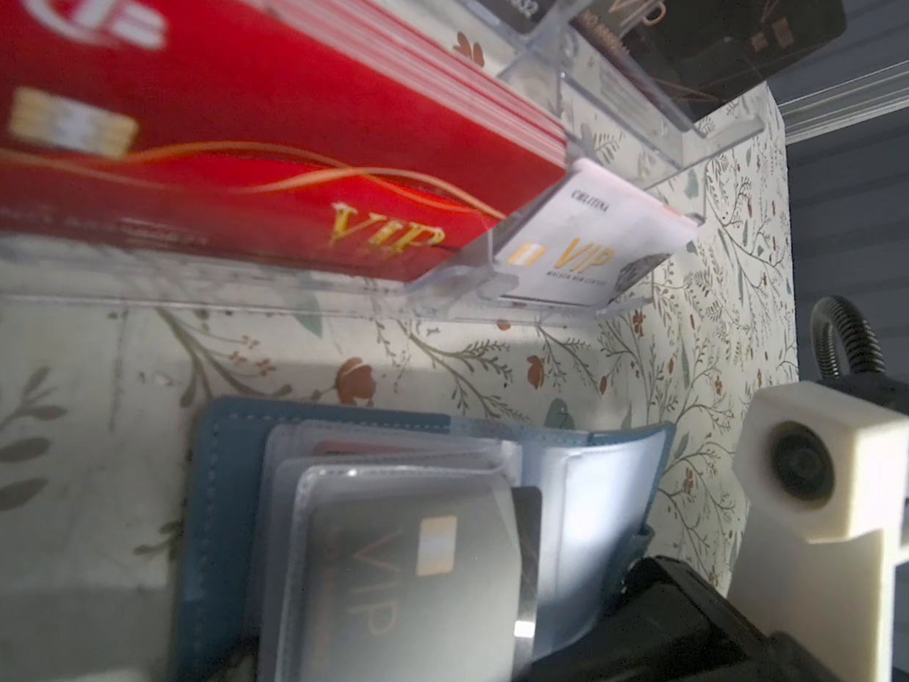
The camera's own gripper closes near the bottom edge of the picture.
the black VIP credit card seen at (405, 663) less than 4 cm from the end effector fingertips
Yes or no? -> Yes.
